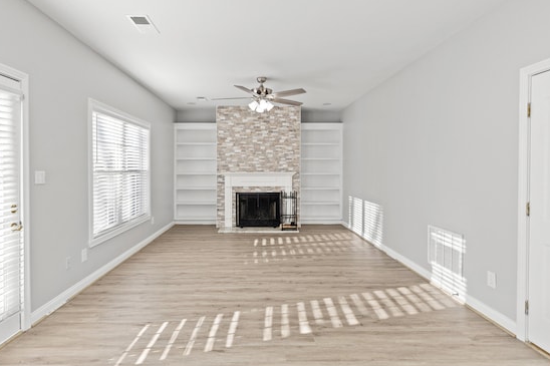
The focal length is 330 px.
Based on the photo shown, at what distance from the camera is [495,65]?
9.65ft

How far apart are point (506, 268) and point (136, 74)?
4.98 metres

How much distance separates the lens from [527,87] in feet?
8.57

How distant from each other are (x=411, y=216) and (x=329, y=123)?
3.85 metres

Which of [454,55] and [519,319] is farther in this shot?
[454,55]

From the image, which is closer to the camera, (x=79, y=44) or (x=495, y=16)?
(x=495, y=16)

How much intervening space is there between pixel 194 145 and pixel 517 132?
6.31 metres

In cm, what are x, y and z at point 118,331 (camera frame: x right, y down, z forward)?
(-131, 124, 270)

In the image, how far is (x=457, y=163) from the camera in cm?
350

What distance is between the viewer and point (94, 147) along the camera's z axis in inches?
153

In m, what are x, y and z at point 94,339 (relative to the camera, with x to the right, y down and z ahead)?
(-1.44, 1.24, 2.57)

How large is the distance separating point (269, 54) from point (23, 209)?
118 inches

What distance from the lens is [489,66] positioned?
301cm

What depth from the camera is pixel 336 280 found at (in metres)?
4.04

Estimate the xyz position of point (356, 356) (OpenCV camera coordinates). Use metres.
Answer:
(0.59, 1.25, 2.43)

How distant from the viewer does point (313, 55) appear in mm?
4023

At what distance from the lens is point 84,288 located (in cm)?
361

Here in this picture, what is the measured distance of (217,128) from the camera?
23.6 ft

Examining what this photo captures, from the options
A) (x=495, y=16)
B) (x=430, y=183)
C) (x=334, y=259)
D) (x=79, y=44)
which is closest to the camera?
(x=495, y=16)

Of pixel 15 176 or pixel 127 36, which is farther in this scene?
pixel 127 36

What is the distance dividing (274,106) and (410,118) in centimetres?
343

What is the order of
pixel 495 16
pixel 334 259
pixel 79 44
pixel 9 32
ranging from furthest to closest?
pixel 334 259 → pixel 79 44 → pixel 495 16 → pixel 9 32

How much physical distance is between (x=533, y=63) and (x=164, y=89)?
16.7ft
